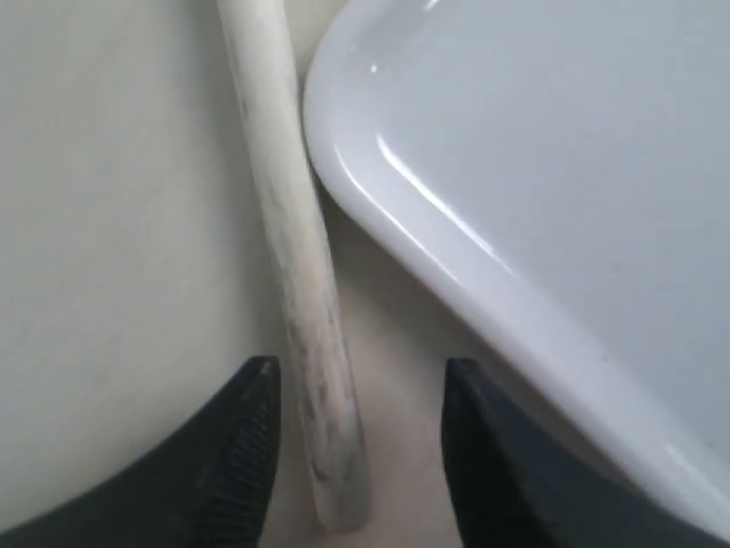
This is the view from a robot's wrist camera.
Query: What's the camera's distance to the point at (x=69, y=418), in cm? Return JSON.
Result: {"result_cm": 13.9}
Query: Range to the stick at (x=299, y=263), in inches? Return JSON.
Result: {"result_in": 4.9}
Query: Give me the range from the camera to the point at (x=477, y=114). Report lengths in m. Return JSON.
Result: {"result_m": 0.136}
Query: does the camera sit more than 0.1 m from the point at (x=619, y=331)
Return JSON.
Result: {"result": true}
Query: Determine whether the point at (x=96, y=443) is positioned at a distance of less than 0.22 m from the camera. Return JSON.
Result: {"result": true}
